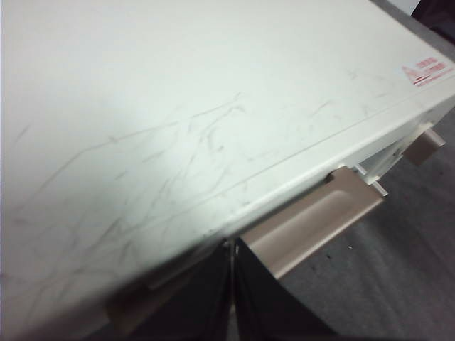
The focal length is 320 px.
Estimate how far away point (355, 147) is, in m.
0.171
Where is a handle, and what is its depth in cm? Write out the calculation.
Position in the image: (313, 221)
Endpoints: (299, 200), (328, 240)
Apparent span = √((328 - 299)² + (240 - 200)²) = 49 px
Physical span ≈ 2.3 cm
Depth = focal length × physical span / apparent span = 320 × 2.3 / 49 = 15.0 cm
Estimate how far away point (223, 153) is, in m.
0.147
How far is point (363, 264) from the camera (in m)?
0.363
